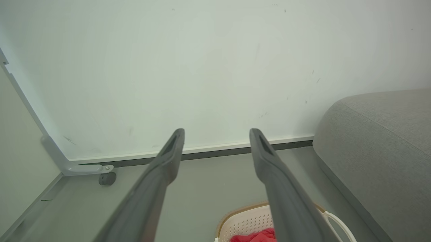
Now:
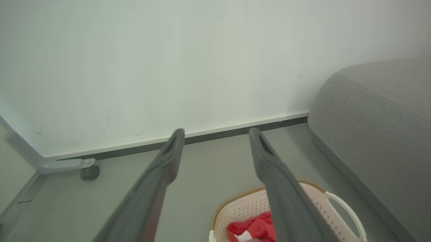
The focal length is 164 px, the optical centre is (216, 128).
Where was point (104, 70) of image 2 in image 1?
[132, 89]
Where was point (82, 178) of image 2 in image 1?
[100, 182]
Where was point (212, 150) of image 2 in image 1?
[220, 166]
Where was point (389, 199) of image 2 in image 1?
[387, 223]
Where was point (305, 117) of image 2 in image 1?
[311, 141]
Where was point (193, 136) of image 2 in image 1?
[201, 152]
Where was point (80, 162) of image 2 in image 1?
[100, 168]
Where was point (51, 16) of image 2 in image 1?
[95, 43]
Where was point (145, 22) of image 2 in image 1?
[172, 52]
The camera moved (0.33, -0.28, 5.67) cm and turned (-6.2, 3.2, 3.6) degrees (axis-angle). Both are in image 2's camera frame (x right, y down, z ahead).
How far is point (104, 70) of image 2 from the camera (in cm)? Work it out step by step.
Same point in image 1: (132, 89)
Lens distortion: too large to triangulate
Depth by eye: about 49.8 cm
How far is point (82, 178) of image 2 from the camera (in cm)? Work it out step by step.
Same point in image 1: (100, 182)
Lens distortion: too large to triangulate
Depth by eye: about 57.7 cm
